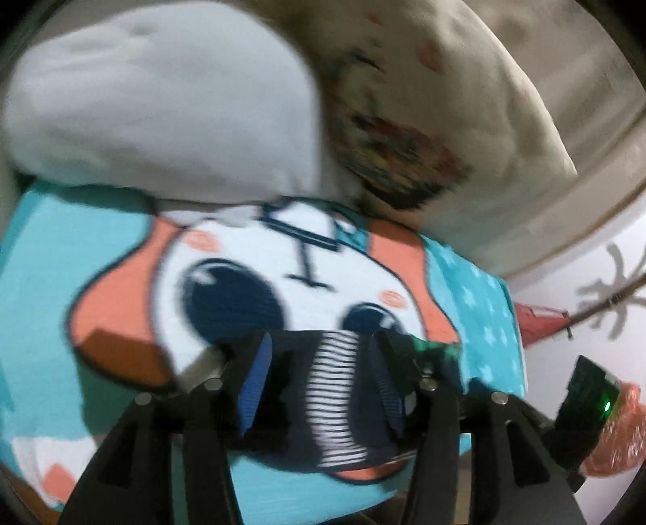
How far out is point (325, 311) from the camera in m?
0.255

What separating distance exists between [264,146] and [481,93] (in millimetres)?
188

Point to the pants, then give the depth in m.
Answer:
[335, 396], 0.186 m

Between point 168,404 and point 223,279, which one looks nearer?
point 168,404

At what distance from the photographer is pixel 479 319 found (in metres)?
0.451

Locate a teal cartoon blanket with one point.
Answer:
(40, 283)

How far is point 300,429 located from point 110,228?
0.238 m

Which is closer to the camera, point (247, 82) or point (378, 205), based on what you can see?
point (247, 82)

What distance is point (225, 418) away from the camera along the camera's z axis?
65 mm

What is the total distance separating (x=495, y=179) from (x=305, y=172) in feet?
0.702

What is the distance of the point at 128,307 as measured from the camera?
15.1 centimetres

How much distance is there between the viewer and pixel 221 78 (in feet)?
0.390

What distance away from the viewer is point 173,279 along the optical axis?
0.185m

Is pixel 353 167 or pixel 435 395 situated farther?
pixel 353 167

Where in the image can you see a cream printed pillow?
[404, 121]

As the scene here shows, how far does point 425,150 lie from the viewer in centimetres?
20.5

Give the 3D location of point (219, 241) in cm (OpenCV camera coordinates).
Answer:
(-9.7, -2.8, 22.5)

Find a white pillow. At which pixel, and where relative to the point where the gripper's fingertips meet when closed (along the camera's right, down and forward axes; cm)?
[161,101], offset (-10.3, -14.4, -2.3)

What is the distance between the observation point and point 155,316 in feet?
0.534

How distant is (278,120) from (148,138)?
0.326 feet

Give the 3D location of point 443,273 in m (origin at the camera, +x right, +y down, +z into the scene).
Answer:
(0.226, 0.006, 0.420)
